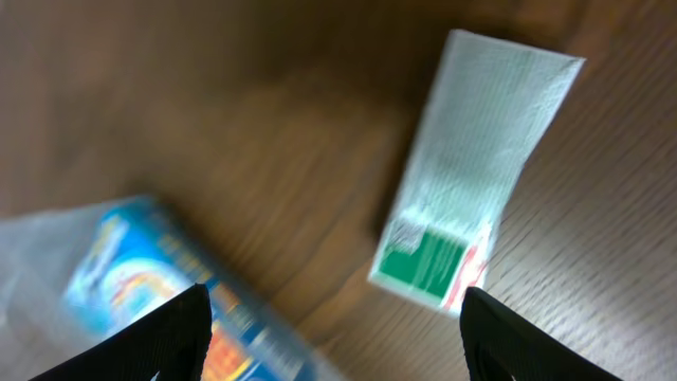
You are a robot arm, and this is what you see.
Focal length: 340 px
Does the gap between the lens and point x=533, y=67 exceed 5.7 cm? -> yes
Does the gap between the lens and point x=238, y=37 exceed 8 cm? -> yes
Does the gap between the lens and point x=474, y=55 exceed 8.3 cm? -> yes
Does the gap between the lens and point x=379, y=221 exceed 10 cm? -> yes
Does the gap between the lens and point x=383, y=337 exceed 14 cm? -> yes
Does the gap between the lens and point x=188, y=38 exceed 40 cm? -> no
